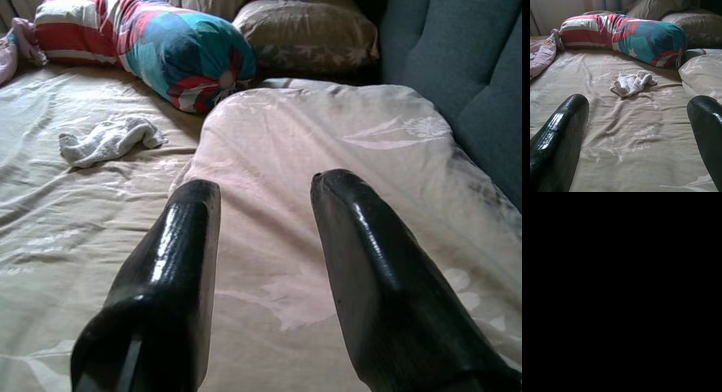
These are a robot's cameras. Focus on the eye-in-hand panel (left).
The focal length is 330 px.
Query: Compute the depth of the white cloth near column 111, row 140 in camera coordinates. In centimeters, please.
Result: 63.2 cm.
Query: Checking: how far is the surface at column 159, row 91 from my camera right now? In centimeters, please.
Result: Estimated at 74.0 cm.
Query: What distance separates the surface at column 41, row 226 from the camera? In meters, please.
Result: The surface at column 41, row 226 sits about 0.480 m away.
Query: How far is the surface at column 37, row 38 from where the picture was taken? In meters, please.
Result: About 1.013 m.
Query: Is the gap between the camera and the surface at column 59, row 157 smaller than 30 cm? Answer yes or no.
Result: no
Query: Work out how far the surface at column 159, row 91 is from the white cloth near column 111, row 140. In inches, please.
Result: That's roughly 7.0 in.
